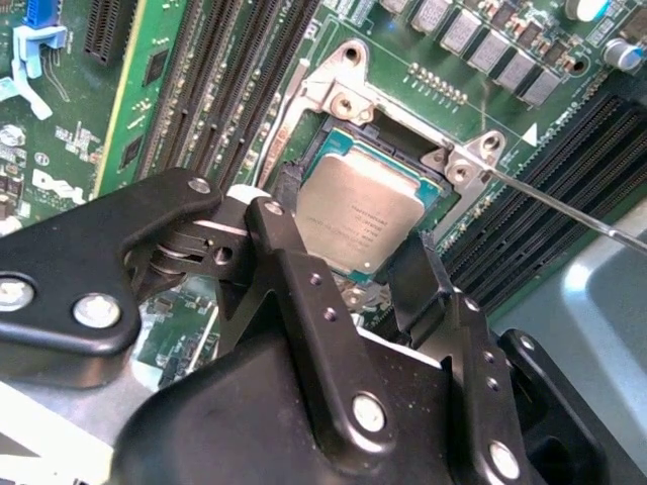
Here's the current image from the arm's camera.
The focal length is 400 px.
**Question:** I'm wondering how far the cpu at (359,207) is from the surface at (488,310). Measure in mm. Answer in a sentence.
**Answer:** Between the surface at (488,310) and the cpu at (359,207), the distance is 83 mm.

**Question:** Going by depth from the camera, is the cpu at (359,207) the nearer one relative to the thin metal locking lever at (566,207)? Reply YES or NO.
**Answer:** NO.

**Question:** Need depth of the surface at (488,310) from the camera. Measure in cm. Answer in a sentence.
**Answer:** The estimated depth of the surface at (488,310) from the camera is 17.9 cm.

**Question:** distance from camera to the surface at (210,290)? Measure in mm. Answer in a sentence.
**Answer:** The camera sees the surface at (210,290) at a depth of 184 mm.

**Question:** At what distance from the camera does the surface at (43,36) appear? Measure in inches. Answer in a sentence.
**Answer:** In camera coordinates, the surface at (43,36) has a depth of 4.5 in.

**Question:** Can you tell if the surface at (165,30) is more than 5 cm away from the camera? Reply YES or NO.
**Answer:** YES.

